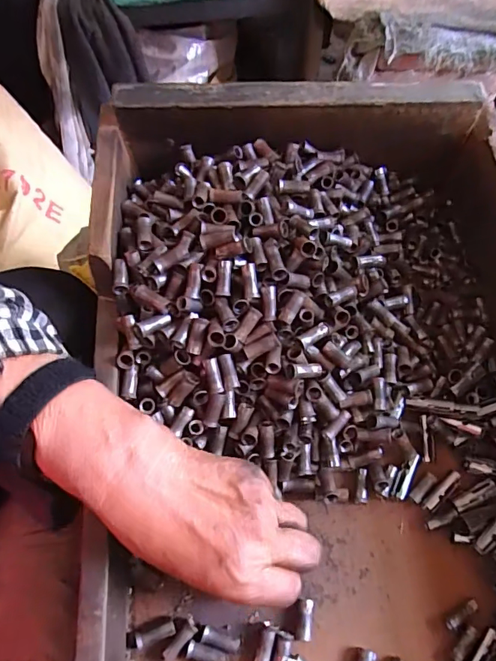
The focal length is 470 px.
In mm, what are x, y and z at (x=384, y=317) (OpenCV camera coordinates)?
(109, -10, 362)

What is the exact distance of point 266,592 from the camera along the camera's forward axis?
26.0 centimetres

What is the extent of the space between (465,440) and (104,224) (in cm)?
31.6

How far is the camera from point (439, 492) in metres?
0.334

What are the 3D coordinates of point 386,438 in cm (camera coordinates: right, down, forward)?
(10.4, 8.1, 33.8)

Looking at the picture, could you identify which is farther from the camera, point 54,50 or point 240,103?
point 54,50

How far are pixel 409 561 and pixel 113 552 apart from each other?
20.7 cm

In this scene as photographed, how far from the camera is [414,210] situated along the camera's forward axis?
419mm

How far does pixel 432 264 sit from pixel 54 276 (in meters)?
0.324

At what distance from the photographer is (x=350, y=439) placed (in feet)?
1.126

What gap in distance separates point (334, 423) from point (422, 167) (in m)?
0.275

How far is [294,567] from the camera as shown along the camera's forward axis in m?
0.275

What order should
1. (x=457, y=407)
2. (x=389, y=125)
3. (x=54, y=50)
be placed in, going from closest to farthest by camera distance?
(x=457, y=407) < (x=389, y=125) < (x=54, y=50)

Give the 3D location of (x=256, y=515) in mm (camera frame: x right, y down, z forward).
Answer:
(6, 106, 267)

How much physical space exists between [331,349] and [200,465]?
0.401 ft

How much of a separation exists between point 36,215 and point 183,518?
0.522 meters

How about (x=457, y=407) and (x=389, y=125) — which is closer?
(x=457, y=407)

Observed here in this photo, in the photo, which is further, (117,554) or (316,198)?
(316,198)

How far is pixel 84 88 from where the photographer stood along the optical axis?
0.826 m

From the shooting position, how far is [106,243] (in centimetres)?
34.4

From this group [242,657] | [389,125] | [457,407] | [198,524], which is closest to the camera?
[198,524]

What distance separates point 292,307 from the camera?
1.069 feet

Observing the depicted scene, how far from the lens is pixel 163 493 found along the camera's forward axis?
0.868 feet
